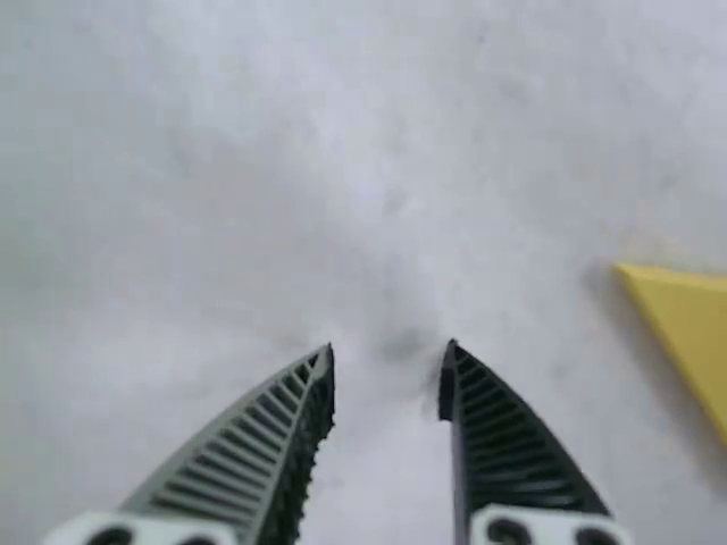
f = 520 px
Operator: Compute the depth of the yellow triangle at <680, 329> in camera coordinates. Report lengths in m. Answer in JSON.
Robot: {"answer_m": 0.115}
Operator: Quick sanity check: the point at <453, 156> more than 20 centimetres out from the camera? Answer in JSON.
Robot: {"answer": false}
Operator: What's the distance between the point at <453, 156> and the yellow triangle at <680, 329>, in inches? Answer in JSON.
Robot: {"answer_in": 2.5}
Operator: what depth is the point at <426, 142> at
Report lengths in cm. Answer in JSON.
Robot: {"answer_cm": 10.4}
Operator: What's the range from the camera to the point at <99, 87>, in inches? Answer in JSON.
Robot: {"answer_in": 4.0}
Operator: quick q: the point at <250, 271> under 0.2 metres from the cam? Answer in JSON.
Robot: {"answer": true}
